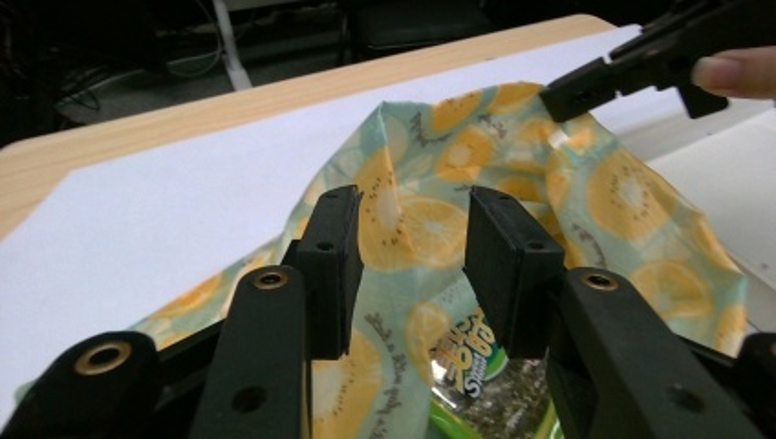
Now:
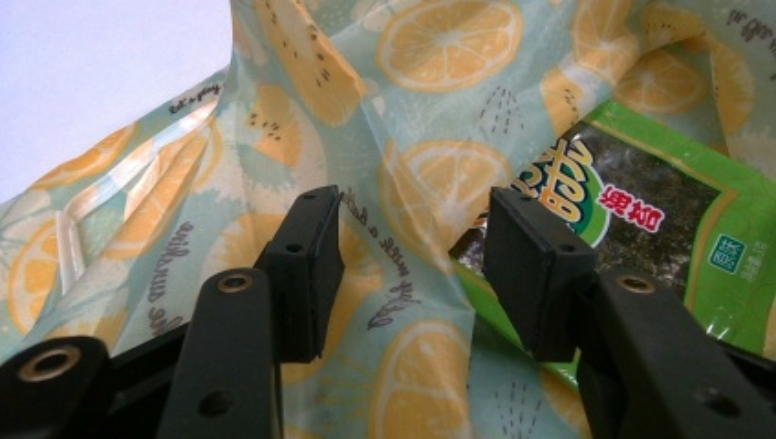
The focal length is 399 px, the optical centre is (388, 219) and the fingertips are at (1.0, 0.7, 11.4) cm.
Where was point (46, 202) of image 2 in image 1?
[168, 326]
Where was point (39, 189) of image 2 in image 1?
[163, 318]
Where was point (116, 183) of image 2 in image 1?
[209, 315]
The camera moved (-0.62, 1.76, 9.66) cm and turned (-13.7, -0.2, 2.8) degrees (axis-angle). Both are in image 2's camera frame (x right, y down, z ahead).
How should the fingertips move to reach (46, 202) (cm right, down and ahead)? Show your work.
Same point in image 1: (168, 326)
Lens distortion: small
With the camera's turn undone = (168, 326) rotated by (13.7, 0.2, -2.8) degrees = (181, 238)
Shift in x = 181 - 46 = 135 px
Pixels from centre = 181 - 388 = -207 px
Depth = (focal length * move right - pixels from centre * move ahead) / shift = (399 * (-0.62) - (-207) * 9.66) / 135 = (-247.38 - (-1999.62)) / 135 = 1752.24 / 135 = 13.0 cm
Right of the camera: about -11.3 cm
Down from the camera: about -0.6 cm
From the fingertips = (right, down, depth) - fingertips = (-11.3, -0.6, 13.0) - (1.0, 0.7, 11.4) = (-12.3, -1.3, 1.6) cm
Is that point where the fingertips would close? no
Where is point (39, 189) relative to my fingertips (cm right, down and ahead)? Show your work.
Same point in image 1: (163, 318)
Lens distortion: small
With the camera's turn undone = (163, 318) rotated by (13.7, 0.2, -2.8) degrees = (175, 231)
Shift in x = 175 - 39 = 136 px
Pixels from centre = 175 - 388 = -213 px
Depth = (focal length * move right - pixels from centre * move ahead) / shift = (399 * (-0.62) - (-213) * 9.66) / 136 = (-247.38 - (-2057.58)) / 136 = 1810.2 / 136 = 13.3 cm
Right of the camera: about -11.8 cm
Down from the camera: about -1.0 cm
From the fingertips = (right, down, depth) - fingertips = (-11.8, -1.0, 13.3) - (1.0, 0.7, 11.4) = (-12.8, -1.7, 1.9) cm
Is that point where the fingertips would close? no
